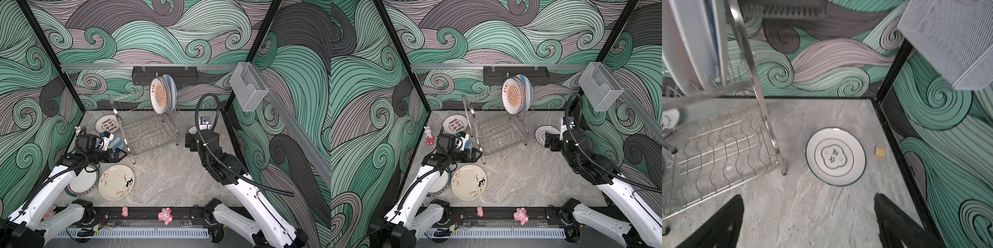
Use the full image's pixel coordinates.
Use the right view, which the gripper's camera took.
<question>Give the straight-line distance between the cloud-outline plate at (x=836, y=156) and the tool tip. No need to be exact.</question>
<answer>39 centimeters</answer>
